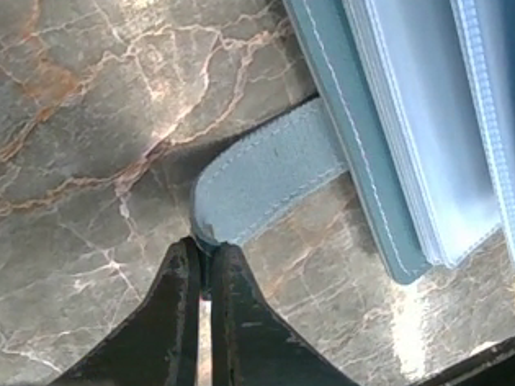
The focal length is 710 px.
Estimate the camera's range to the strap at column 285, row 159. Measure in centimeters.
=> That's 16.6 centimeters.
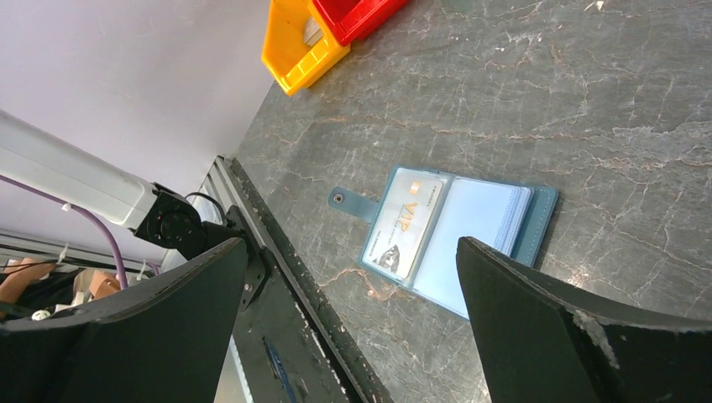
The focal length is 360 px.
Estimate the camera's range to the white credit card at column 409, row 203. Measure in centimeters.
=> That's 31.9 centimeters.
